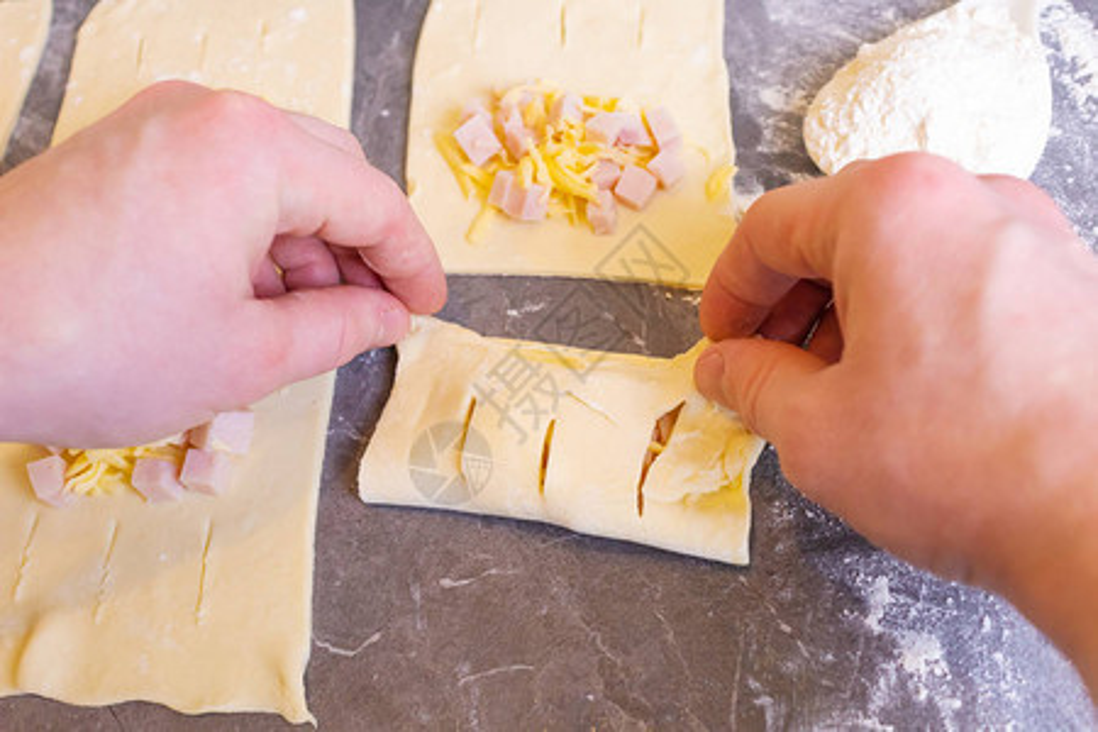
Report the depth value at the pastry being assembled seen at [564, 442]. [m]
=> 0.396 meters
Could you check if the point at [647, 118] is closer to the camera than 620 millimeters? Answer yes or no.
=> yes
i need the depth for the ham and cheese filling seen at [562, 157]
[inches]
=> 17.1 inches
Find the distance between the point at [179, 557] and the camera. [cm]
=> 40.7 centimeters
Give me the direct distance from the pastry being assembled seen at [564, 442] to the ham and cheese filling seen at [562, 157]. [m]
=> 0.098 meters
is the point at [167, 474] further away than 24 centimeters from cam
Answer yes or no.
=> yes
